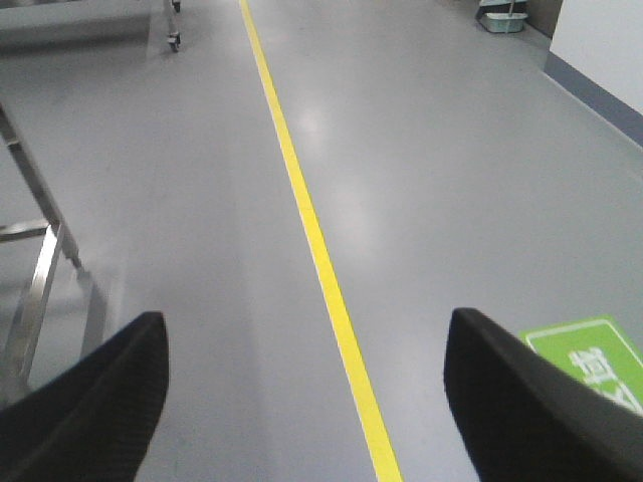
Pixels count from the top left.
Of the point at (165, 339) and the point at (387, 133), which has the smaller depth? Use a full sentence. Looking at the point at (165, 339) and the point at (387, 133), the camera sits closer to the point at (165, 339).
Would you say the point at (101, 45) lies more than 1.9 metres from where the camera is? Yes.
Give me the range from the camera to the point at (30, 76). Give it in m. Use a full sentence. The camera's distance to the point at (30, 76) comes out to 2.77 metres.
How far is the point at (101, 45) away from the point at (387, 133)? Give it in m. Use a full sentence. The 3D distance between the point at (101, 45) and the point at (387, 133) comes to 1.97 metres.
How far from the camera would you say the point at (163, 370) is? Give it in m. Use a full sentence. The depth of the point at (163, 370) is 0.12 metres.
